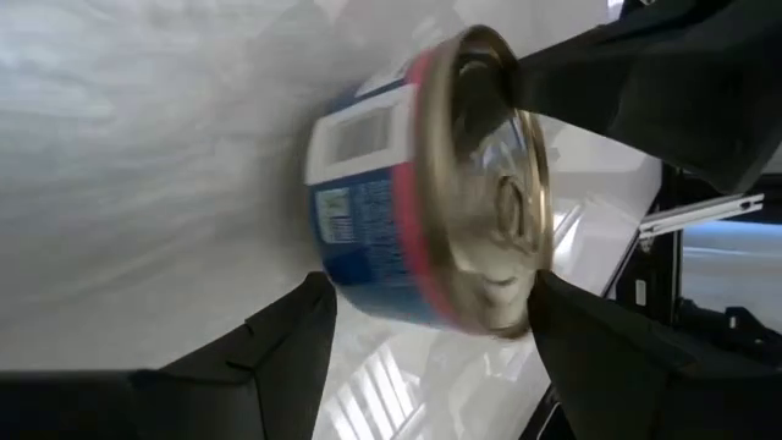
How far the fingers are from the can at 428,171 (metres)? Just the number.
0.037
